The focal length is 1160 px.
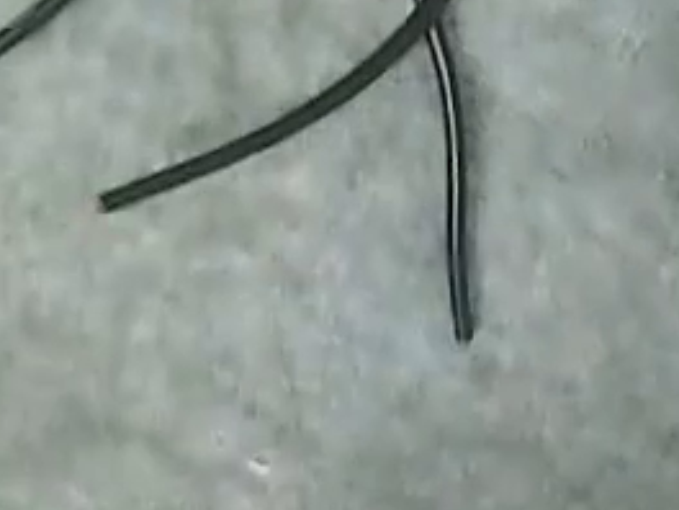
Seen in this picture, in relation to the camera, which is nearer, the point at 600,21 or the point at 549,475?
the point at 600,21

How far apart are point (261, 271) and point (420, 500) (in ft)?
0.191

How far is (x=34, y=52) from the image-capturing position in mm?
213

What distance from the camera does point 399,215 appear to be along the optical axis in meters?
0.219

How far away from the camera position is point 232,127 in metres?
0.216

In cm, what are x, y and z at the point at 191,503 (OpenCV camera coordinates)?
(-3.1, 5.1, 23.6)

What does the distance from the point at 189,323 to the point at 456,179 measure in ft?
0.193

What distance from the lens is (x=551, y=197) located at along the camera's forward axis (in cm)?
21.8

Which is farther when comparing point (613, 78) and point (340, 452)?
point (340, 452)

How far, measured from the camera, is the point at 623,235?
219 mm

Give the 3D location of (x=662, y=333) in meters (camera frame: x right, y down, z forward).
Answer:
(0.063, 0.015, 0.224)

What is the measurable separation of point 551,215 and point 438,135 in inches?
1.03

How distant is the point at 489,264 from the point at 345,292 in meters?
0.028

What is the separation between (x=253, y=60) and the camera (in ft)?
0.698

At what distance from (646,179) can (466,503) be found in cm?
7.4

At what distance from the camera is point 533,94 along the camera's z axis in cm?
21.3

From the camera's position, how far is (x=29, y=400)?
0.758 ft

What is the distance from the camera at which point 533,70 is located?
21.2 cm

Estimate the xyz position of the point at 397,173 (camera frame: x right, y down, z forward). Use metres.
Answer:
(0.011, -0.015, 0.218)

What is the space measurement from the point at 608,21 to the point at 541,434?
80mm
